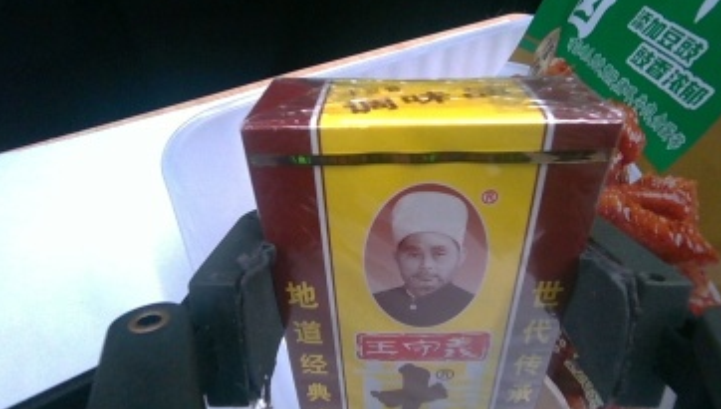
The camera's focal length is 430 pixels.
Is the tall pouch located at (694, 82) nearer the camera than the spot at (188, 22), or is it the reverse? The tall pouch located at (694, 82).
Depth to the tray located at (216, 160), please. Approximately 162 mm.
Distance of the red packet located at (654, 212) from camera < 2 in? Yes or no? No.
